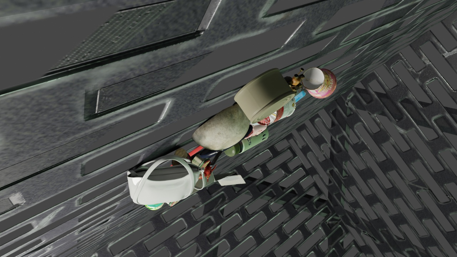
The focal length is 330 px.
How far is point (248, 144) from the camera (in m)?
1.33
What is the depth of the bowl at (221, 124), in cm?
89.3
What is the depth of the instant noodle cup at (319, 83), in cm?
101.8
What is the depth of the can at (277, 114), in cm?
94.9
